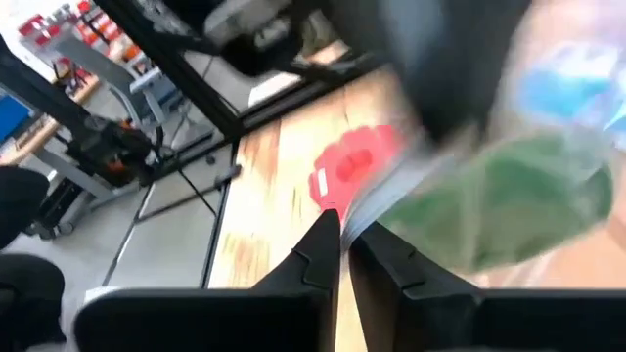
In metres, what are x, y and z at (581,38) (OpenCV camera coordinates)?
(0.298, -0.150, 0.346)

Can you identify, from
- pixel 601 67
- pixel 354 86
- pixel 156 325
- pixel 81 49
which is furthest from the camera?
pixel 81 49

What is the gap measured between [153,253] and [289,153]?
1.951 metres

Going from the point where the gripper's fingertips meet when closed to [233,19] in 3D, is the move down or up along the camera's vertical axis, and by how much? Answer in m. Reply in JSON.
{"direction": "up", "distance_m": 0.083}

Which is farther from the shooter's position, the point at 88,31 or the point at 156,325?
the point at 88,31

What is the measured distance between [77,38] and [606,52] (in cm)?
285.2

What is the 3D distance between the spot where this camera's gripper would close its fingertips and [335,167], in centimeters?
27.2

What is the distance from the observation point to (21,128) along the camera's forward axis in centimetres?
273.8

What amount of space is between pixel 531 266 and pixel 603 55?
0.209 m

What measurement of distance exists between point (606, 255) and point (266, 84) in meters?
0.664

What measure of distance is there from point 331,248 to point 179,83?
0.552 meters

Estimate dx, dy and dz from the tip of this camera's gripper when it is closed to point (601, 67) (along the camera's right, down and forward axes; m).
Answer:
(0.248, -0.114, 0.171)

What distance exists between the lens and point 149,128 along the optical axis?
7.386 ft

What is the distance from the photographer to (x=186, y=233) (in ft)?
6.712

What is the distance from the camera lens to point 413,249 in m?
0.077

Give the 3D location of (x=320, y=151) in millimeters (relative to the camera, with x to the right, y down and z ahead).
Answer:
(15, -36, 478)

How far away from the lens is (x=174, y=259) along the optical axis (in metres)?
1.922

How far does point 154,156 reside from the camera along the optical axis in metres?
0.718

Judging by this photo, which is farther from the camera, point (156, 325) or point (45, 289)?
point (45, 289)

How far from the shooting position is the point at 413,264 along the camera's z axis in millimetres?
69

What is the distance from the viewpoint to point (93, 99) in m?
3.013

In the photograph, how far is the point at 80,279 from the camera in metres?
2.394

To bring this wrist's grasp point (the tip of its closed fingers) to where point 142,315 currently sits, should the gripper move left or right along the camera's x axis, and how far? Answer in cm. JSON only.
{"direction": "left", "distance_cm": 2.9}

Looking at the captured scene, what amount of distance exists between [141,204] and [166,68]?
2526mm

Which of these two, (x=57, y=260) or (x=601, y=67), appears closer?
(x=601, y=67)

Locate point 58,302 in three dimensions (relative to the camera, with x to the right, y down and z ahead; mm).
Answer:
(-532, 269, 663)

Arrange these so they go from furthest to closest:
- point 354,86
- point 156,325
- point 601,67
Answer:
point 354,86 > point 601,67 > point 156,325
